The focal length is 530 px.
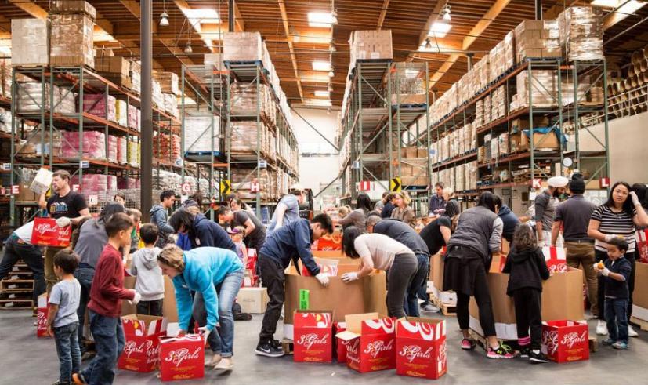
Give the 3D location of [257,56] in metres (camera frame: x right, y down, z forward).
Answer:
(-1.69, -3.43, 13.30)

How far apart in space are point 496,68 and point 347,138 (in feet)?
27.9

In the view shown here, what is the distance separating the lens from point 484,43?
71.0ft

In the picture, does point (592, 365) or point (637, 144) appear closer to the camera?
point (592, 365)

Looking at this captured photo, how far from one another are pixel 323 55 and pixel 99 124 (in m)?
14.2

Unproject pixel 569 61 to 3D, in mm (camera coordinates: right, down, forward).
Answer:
(5779, -3083, 12375)

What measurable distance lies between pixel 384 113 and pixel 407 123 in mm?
4046

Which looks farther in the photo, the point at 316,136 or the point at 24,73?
the point at 316,136

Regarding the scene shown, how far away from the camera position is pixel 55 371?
5090 mm

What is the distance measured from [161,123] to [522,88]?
13.1 meters

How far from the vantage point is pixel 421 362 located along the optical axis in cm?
478

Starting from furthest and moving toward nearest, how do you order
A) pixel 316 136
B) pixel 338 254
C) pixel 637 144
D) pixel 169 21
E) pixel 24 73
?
1. pixel 316 136
2. pixel 169 21
3. pixel 637 144
4. pixel 24 73
5. pixel 338 254

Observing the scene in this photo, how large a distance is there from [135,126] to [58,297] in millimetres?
12882

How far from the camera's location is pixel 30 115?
12820 mm

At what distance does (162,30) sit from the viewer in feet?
70.7

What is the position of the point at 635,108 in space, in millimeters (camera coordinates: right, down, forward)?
(10291, -2774, 17375)

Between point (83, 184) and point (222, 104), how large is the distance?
4358 mm

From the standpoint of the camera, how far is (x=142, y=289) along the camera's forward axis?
5.48 metres

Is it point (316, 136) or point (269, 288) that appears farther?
point (316, 136)

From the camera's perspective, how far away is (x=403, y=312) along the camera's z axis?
5.48 meters

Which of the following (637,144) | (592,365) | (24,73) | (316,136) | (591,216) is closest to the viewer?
(592,365)

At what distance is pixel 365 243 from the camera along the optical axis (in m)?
5.36

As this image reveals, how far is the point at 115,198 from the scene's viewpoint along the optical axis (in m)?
8.95
